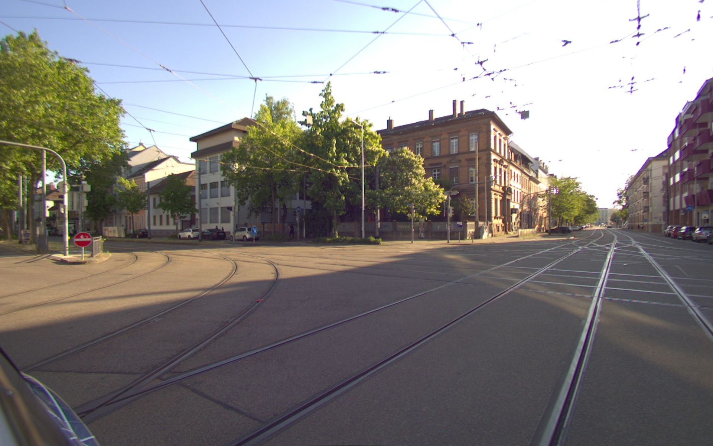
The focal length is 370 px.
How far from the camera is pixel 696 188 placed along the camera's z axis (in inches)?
1818

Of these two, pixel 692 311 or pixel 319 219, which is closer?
pixel 692 311

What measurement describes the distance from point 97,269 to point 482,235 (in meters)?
36.5

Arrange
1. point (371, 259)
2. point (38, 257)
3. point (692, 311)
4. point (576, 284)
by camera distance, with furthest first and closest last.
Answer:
point (38, 257), point (371, 259), point (576, 284), point (692, 311)

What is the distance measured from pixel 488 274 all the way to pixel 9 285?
549 inches

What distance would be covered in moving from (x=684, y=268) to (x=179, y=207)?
177 ft

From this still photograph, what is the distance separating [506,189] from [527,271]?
4479cm

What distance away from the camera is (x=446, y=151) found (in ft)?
169

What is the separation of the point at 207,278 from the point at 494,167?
149 ft

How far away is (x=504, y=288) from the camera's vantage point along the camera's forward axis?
28.9 feet

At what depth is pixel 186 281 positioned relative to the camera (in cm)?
1086

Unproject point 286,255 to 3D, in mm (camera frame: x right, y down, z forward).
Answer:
(-3810, 1906, 21858)

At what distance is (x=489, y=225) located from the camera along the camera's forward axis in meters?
45.0

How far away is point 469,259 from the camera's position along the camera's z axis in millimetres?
16934

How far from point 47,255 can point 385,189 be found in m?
31.4

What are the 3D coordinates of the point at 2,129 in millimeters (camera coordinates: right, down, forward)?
(-21495, -5529, 22815)

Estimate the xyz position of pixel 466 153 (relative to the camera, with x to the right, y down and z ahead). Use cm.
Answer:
(1541, -880, 4937)

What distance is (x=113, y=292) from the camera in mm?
9096

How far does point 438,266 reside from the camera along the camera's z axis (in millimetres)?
13969

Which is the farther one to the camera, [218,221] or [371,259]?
[218,221]

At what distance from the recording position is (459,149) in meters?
50.2

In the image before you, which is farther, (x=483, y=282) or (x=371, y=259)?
(x=371, y=259)

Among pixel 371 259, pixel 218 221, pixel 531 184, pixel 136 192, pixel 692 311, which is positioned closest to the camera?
pixel 692 311
